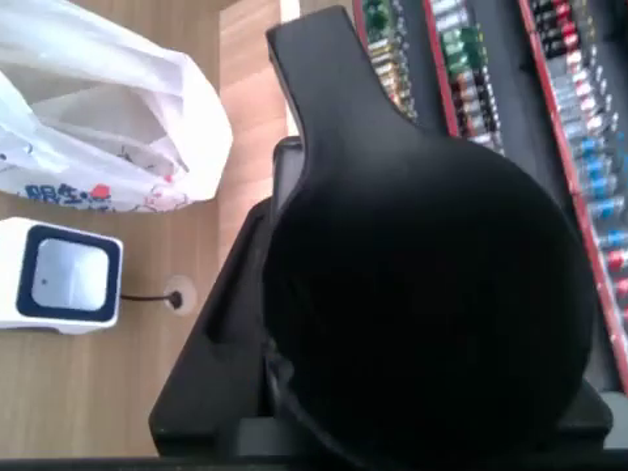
what depth is the scanner at (46, 278) at
(in inches) Roughly is fine. Say it as you would aloud.
Fifteen inches
Any idea how far the point at (158, 134) is from the point at (80, 186)? (in inches) Roughly is fine. Say it as you would aloud.
Seven inches
Estimate how far from the lens the point at (181, 220) is. (in inches) Roughly is fine. Say it as you would aloud.
Twenty-five inches
The shopping bag at (63, 106) — depth? (in inches) Roughly is fine. Say it as you would aloud.
Nineteen inches
